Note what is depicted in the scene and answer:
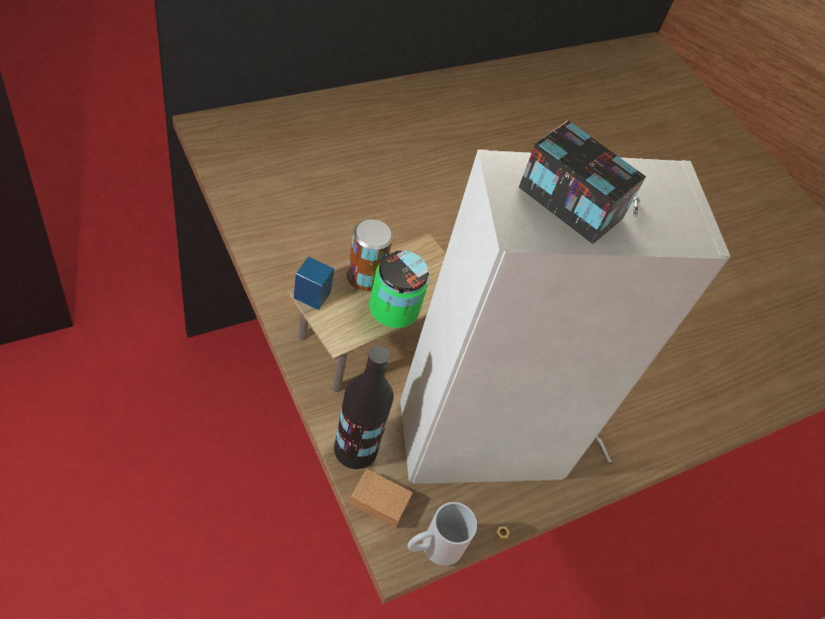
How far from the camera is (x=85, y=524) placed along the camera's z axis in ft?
7.004

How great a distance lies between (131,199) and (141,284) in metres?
0.368

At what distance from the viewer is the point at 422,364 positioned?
1304 mm

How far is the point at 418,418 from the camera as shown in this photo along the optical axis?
1331mm

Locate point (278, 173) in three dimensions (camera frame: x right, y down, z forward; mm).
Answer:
(-288, -293, 1771)

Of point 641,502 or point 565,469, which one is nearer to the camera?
point 565,469

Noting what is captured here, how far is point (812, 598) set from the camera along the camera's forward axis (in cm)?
235.1

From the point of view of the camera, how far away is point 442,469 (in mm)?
1363

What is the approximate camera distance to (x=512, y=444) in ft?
4.305

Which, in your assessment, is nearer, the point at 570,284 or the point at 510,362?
the point at 570,284

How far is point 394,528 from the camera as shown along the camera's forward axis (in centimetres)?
134.6

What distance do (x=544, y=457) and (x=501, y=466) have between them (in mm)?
73

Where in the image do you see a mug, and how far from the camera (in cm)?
(453,529), 135.7 cm

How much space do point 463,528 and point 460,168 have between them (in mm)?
867

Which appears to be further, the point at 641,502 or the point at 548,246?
the point at 641,502

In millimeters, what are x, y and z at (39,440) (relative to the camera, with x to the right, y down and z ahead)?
(-1020, 358, 2245)

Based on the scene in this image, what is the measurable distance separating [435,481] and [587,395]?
13.36 inches

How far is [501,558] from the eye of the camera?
2.267m

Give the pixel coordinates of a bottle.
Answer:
(364, 413)
